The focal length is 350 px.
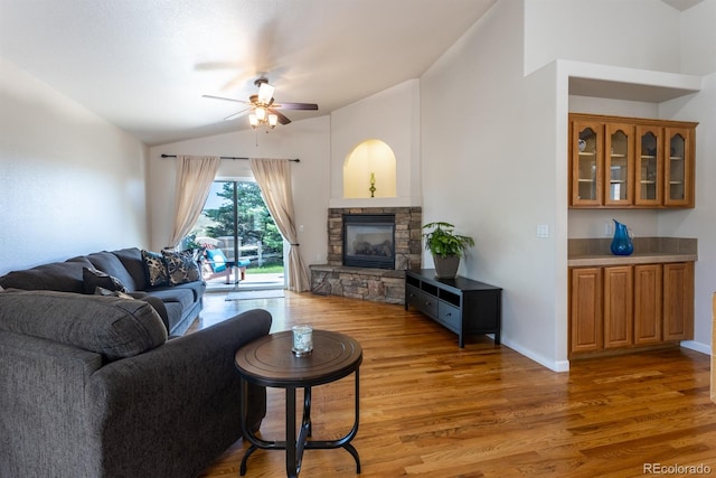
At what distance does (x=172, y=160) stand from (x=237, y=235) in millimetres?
1703

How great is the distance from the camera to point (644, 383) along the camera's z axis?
2.75m

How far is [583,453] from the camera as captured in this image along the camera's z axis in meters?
1.93

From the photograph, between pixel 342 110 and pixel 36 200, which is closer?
pixel 36 200

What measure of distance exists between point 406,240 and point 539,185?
271 cm

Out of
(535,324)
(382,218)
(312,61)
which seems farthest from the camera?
(382,218)

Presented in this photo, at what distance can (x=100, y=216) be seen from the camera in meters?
4.15

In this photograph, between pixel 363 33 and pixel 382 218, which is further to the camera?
pixel 382 218

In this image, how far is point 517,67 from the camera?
3.34m

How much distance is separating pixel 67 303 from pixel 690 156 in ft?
16.7

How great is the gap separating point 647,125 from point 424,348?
3.05 metres

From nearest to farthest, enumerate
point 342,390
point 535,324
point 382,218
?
point 342,390 → point 535,324 → point 382,218

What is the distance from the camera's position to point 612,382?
277 centimetres

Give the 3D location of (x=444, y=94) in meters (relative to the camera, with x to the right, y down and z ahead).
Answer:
(1.18, -1.96, 4.70)

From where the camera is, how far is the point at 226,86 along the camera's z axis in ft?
13.0

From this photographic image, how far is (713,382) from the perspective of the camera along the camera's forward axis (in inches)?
39.4

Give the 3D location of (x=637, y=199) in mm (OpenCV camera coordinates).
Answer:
(2675, -375, 3314)

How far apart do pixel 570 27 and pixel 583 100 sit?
0.69 m

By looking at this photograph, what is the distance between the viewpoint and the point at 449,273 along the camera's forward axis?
13.6 ft

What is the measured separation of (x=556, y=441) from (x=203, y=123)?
5534 mm

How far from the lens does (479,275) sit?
4.07 meters

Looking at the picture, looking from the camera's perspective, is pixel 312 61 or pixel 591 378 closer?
pixel 591 378

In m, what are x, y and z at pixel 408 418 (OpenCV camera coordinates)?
(0.33, 1.17, 2.27)
